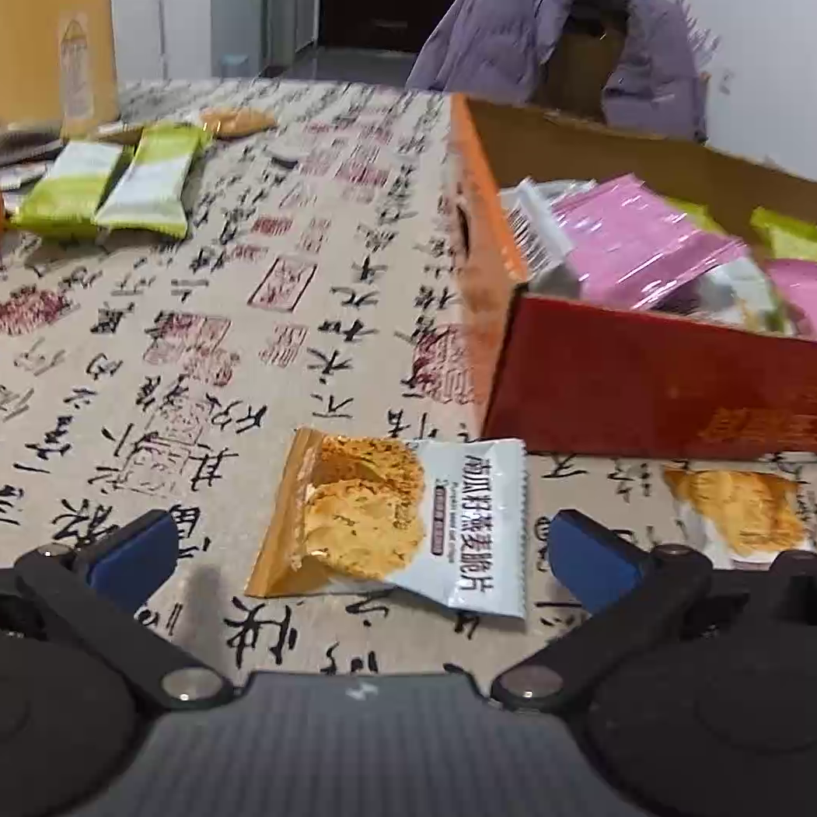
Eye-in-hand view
Report the point-to-point distance between the cracker packet seen at (428, 519) and the purple jacket seen at (493, 46). (in cm) Spell it out.
Answer:
one hundred eight centimetres
Give me the depth of the snack box seen at (566, 375). (in cm) Spell it out.
Answer:
eighteen centimetres
I want the one farther from the camera, the cracker packet seen at (428, 519) or the purple jacket seen at (493, 46).
Answer:
the purple jacket
Need to know how long the cracker packet seen at (428, 519) is before moving on. (in cm) Spell it out.
Answer:
eight centimetres
